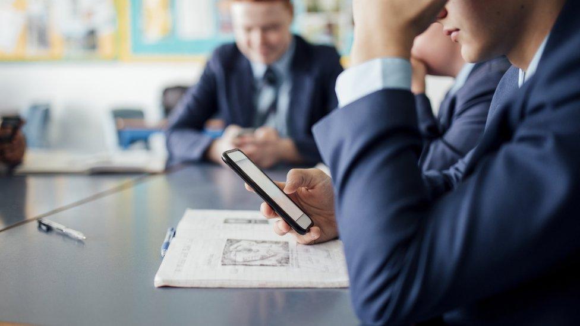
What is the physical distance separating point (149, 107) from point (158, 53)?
0.48 meters

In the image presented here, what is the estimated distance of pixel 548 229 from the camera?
1.49ft

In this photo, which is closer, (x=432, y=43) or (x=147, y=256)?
(x=147, y=256)

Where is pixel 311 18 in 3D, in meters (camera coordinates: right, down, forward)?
(0.17, -1.15, 4.08)

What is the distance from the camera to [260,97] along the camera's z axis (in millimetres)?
2051

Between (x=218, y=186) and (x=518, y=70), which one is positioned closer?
(x=518, y=70)

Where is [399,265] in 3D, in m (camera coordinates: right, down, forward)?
(0.10, 0.10, 0.49)

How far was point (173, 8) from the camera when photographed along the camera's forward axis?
427cm

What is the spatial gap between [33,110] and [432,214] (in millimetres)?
4473

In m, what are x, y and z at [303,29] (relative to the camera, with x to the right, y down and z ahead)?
(0.11, -1.06, 4.10)

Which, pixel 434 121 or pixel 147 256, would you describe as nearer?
pixel 147 256

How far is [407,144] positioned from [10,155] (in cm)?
145

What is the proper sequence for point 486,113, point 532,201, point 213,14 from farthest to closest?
point 213,14, point 486,113, point 532,201

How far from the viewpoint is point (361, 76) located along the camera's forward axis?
0.55 m

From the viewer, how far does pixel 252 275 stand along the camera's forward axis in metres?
0.66

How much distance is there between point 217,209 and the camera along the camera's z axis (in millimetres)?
1061

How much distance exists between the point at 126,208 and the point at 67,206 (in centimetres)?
14

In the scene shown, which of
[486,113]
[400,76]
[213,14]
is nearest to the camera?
[400,76]

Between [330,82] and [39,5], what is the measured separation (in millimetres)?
3549

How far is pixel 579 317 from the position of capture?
1.60ft

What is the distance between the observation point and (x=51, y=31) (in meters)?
4.50

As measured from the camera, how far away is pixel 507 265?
0.47 meters

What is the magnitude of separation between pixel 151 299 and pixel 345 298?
9.1 inches
